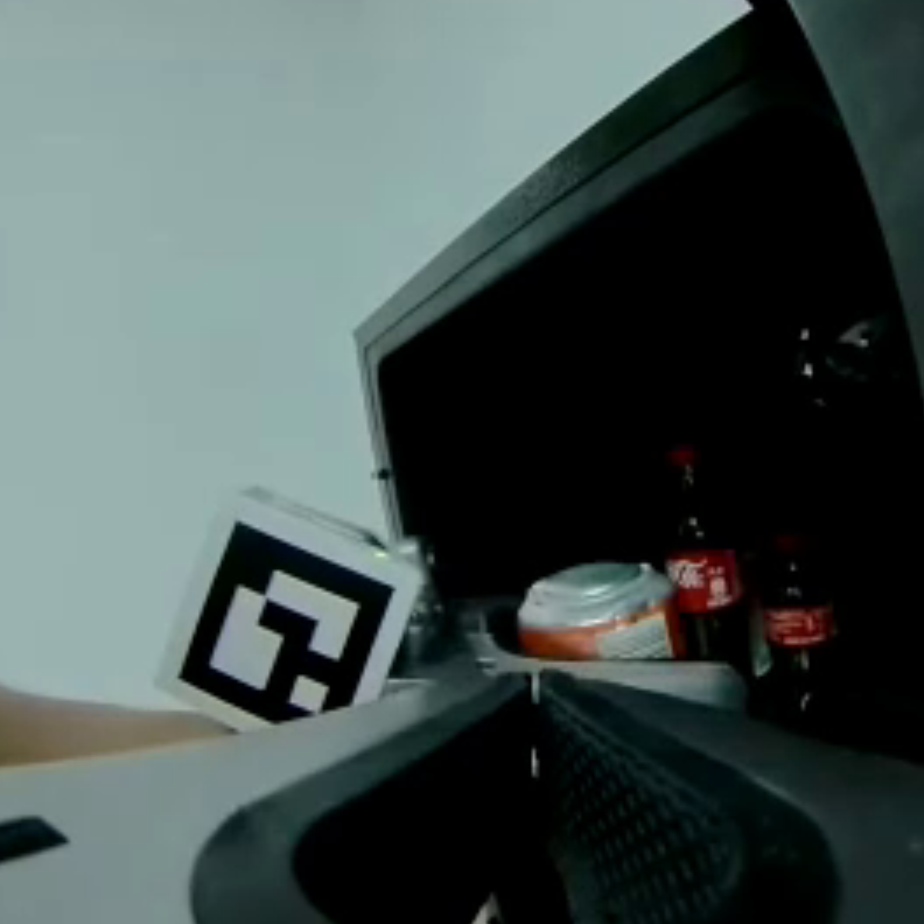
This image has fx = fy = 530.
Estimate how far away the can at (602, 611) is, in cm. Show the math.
Physical size ≈ 5.8 cm
Edges: (515, 614), (666, 609)
Size in the image = √((666 - 515)² + (614 - 609)²) = 151 px
Distance from the camera = focal length × physical size / size in the image = 530 × 5.8 / 151 = 20.4 cm
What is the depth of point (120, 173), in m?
0.767
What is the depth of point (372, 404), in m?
0.371
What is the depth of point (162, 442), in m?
0.755
